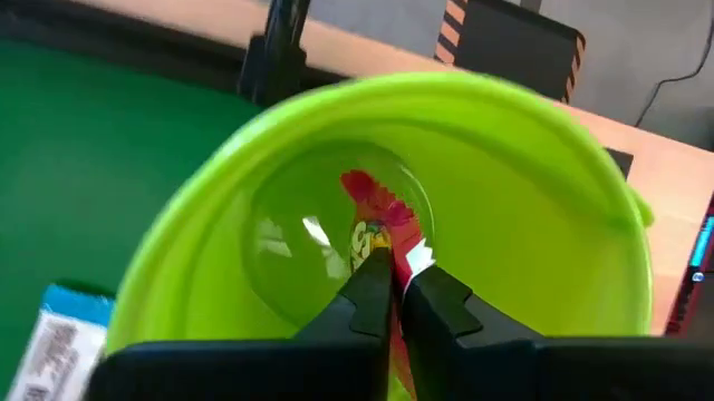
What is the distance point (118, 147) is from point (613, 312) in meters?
0.21

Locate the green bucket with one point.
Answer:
[524,212]

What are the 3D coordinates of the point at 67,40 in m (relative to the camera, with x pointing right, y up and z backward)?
(-0.121, 0.066, -0.147)

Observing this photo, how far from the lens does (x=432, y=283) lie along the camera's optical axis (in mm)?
79

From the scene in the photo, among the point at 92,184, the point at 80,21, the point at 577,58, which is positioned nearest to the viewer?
the point at 80,21

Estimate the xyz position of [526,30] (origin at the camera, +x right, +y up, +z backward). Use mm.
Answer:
(502, 531, -1115)

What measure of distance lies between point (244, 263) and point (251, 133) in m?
0.13

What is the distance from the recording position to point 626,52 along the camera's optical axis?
1.27m

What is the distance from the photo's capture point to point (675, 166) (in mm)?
261

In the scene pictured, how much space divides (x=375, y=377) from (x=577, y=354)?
2.0cm

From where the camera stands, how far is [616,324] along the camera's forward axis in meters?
0.12

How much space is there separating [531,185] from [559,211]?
0.01m

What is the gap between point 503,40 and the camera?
1.10 m

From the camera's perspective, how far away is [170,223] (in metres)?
0.07

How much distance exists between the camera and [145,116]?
16.9cm

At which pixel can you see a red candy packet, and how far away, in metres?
(379, 206), 0.114 metres

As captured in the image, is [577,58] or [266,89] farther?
[577,58]

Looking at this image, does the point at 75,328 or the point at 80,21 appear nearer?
the point at 80,21

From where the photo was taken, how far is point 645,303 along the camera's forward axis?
4.35 inches
